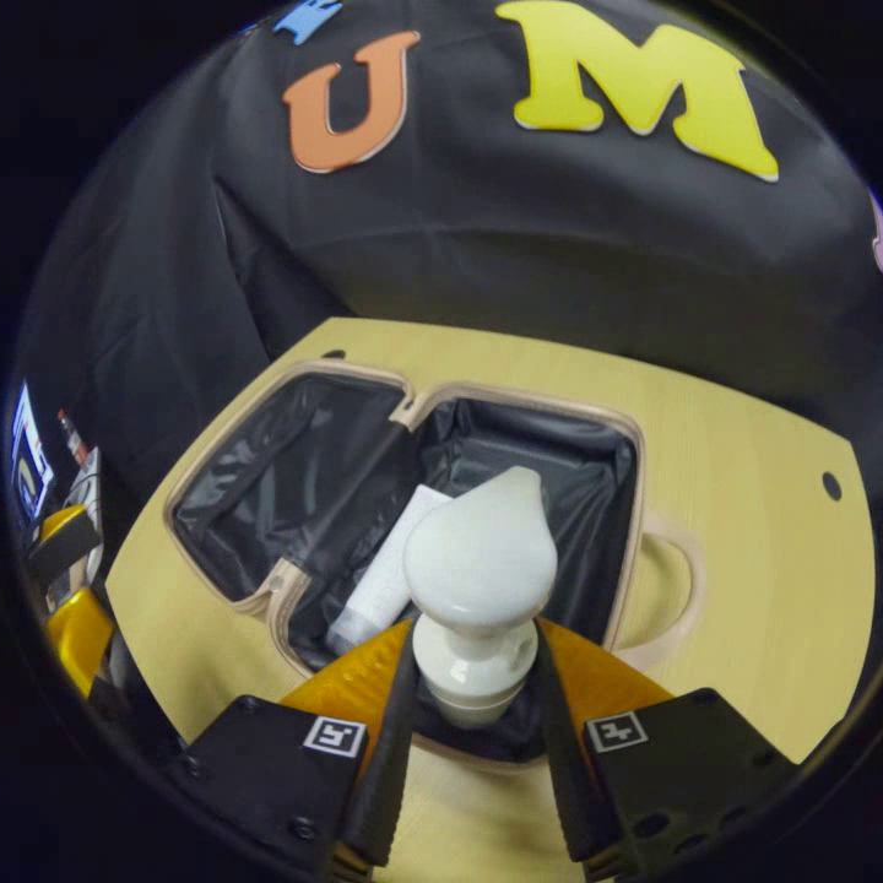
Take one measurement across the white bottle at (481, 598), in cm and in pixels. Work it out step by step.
Physical size ≈ 2.9 cm
Edge pixels: (418, 606), (550, 591)
Size in pixels = sqrt((550 - 418)^2 + (606 - 591)^2) = 133 px
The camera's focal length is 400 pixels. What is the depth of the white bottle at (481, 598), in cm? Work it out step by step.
Depth = focal length * physical size / size in pixels = 400 * 2.9 / 133 = 8.7 cm
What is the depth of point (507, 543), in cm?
8.9
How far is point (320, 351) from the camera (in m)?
0.556
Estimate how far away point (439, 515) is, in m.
0.096
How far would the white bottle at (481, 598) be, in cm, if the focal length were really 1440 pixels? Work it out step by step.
Depth = focal length * physical size / size in pixels = 1440 * 2.9 / 133 = 31.4 cm
